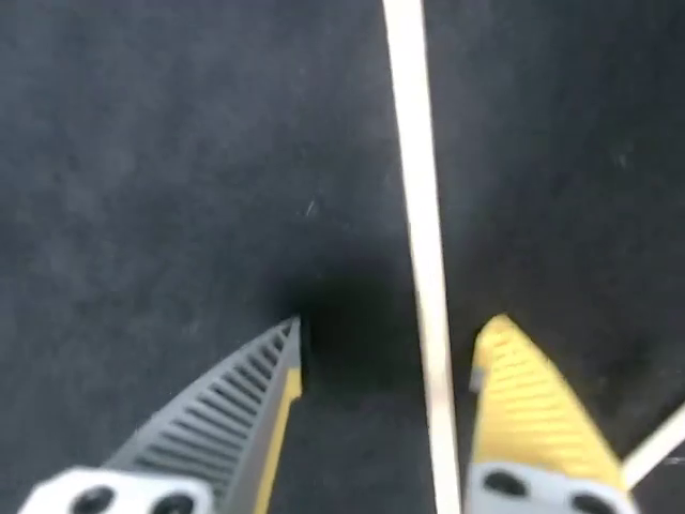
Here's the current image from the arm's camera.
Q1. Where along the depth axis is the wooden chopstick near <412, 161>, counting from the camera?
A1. 3.7 inches

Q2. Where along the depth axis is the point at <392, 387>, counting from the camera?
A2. 4.7 inches

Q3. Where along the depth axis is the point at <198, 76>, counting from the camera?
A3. 3.4 inches

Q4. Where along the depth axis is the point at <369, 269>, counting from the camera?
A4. 4.1 inches

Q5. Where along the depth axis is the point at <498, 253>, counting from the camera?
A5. 4.0 inches

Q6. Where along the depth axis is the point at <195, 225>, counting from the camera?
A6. 3.9 inches

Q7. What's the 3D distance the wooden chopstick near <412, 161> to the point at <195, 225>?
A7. 1.8 inches

